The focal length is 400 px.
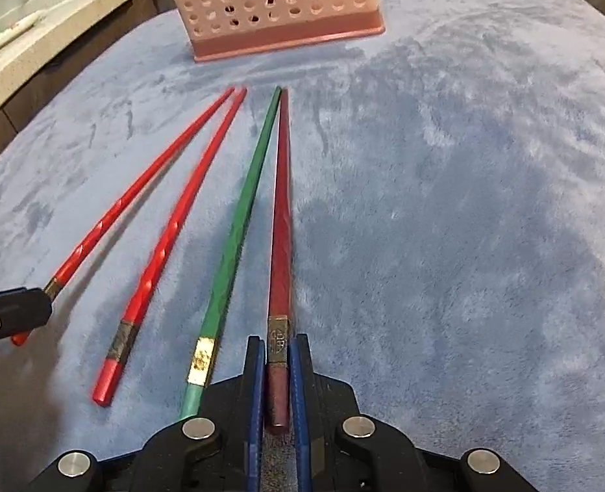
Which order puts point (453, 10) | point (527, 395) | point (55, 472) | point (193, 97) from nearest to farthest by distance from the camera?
point (55, 472) → point (527, 395) → point (193, 97) → point (453, 10)

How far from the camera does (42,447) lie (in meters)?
0.13

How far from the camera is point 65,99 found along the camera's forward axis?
0.40 meters

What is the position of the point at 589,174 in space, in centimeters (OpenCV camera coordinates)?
(15.1, -3.7, 16.9)

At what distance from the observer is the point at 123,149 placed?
0.899 feet

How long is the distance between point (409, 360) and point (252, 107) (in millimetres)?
205

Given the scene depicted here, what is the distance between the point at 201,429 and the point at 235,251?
0.12m

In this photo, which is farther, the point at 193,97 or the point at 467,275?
the point at 193,97

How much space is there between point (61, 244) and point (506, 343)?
244 mm

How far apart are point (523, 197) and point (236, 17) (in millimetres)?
281

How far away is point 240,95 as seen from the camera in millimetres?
281

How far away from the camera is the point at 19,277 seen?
208 millimetres

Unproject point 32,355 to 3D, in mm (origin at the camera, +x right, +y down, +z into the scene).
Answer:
(-137, 56, 167)

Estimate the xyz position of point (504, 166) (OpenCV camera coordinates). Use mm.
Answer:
(103, -40, 184)

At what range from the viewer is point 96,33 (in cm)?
56.4

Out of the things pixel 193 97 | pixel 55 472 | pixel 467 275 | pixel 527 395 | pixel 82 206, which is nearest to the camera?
pixel 55 472

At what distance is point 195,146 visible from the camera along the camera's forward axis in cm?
25.1

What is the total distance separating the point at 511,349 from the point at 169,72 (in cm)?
36.8

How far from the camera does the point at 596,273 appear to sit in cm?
13.5

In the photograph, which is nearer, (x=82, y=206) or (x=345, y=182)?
(x=345, y=182)

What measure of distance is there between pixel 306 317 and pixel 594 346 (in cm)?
11.5

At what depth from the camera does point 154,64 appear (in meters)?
0.38

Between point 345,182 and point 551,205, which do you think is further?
point 345,182
